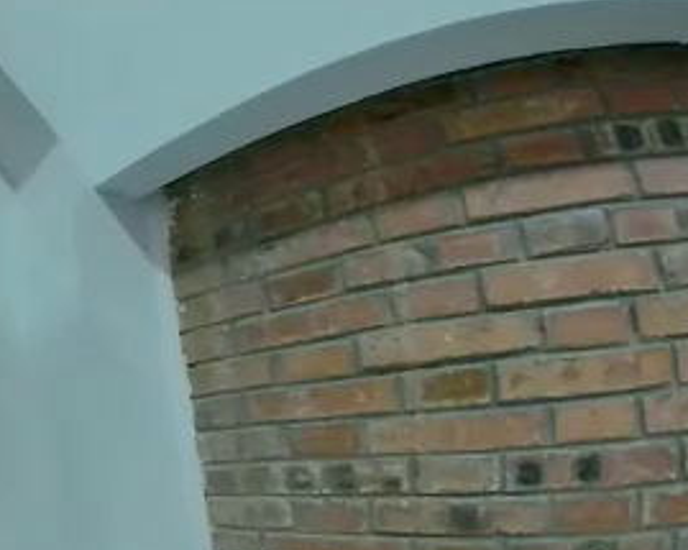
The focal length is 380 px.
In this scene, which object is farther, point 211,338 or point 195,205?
point 195,205

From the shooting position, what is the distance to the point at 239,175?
26.00 inches

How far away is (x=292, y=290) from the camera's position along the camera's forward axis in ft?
1.954

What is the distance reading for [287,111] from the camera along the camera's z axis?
0.553m

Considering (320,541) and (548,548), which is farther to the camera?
(320,541)

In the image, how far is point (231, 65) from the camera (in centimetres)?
51.8

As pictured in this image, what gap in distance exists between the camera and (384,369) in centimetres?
53.8

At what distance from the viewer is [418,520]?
475 mm

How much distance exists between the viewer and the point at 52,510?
38.3cm

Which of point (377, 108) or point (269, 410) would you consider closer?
point (269, 410)

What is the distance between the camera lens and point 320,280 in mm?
588

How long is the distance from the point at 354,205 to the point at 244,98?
0.210 metres

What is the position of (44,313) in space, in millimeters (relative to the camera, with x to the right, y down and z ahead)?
(-450, 31, 482)

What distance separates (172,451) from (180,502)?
90mm

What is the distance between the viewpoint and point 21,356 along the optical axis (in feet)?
1.516

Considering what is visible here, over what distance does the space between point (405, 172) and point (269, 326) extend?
0.975 ft

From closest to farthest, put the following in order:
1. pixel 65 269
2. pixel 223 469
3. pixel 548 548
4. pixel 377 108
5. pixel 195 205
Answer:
pixel 548 548 → pixel 65 269 → pixel 223 469 → pixel 377 108 → pixel 195 205

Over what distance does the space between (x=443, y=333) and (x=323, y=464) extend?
249 millimetres

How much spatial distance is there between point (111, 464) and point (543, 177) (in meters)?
0.707

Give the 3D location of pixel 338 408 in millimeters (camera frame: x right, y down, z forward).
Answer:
(-2, 186, 538)

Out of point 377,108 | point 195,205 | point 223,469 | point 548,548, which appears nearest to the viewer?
point 548,548

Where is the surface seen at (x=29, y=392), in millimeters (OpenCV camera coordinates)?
(-481, 154, 448)

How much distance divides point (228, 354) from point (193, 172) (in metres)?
0.339
